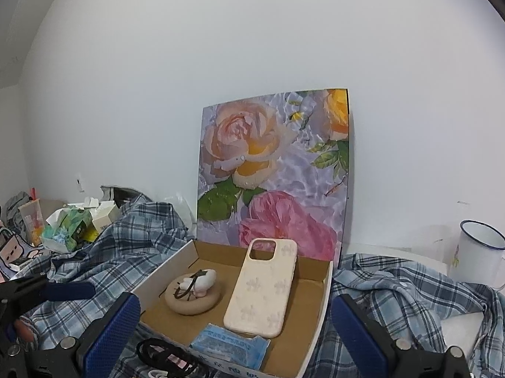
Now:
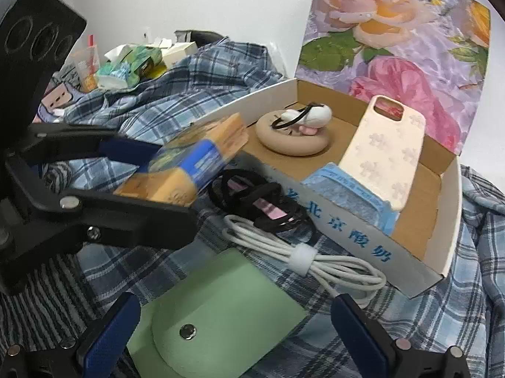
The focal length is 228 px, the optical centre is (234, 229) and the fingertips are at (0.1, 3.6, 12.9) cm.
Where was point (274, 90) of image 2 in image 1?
[176, 258]
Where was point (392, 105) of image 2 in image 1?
[267, 243]
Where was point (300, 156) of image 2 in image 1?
[197, 313]
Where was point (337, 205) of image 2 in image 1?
[211, 357]
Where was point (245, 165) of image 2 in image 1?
[156, 335]
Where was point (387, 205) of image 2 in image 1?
[256, 341]
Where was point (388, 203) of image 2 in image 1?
[258, 337]
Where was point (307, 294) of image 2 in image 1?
out of view
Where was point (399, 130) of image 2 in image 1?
[271, 268]
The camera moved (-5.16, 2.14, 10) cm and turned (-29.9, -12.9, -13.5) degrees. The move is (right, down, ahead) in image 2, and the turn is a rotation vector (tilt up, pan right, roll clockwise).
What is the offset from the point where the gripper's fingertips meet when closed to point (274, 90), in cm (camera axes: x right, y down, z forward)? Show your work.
Match in image 1: (176, 258)
Lens distortion: too large to triangulate
Depth ≈ 24.5 cm
Right of the camera ≈ 5.1 cm
Down from the camera ≈ -17.6 cm
Offset = (right, down, depth) - fingertips = (5.1, -17.6, 24.5) - (0.1, 3.6, 12.9) = (5.0, -21.2, 11.6) cm
Between the fingers? no
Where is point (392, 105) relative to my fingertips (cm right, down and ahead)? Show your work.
Match in image 1: (267, 243)
Lens distortion: too large to triangulate
Depth ≈ 18.6 cm
Right of the camera ≈ 18.4 cm
Down from the camera ≈ -14.4 cm
Offset = (right, down, depth) - fingertips = (18.4, -14.4, 18.6) - (0.1, 3.6, 12.9) = (18.3, -18.0, 5.7) cm
Between the fingers? no
